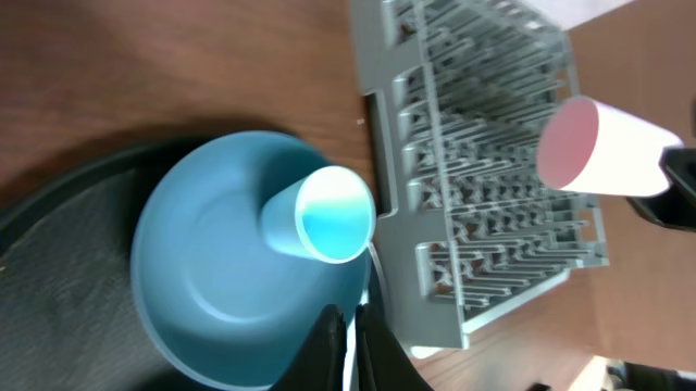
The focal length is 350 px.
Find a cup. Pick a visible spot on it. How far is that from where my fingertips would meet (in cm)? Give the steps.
Where the fingertips would meet: at (346, 320), depth ≈ 9.5 cm
Cup: at (318, 216), depth ≈ 32.7 cm
Forward = object depth - fingertip depth = 32.7 - 9.5 = 23.2 cm
Right of the fingertips ≈ -2.9 cm
Down from the fingertips ≈ -1.5 cm
Total distance = √(forward² + right² + down²) = √(23.2² + (-2.9)² + (-1.5)²) = 23.4 cm
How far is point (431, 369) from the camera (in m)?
0.461
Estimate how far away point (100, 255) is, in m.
0.249
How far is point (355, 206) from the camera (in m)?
0.307
